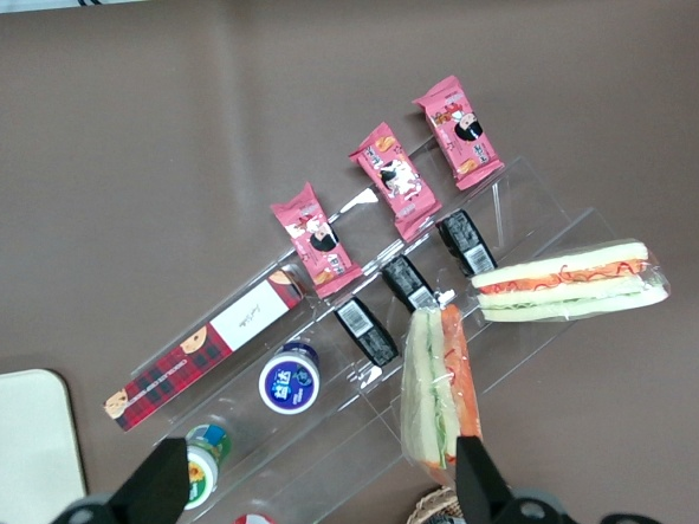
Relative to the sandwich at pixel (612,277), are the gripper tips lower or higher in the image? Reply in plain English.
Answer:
In the image, the gripper tips appear lower than the sandwich at pixel (612,277).
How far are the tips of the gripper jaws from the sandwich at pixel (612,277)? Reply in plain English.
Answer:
The fingertips are 290 millimetres from the sandwich at pixel (612,277).
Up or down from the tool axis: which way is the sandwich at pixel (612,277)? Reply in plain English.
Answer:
For pointing at the sandwich at pixel (612,277), the required vertical shift in the gripper frame is up.
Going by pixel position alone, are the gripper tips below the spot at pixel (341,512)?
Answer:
No.
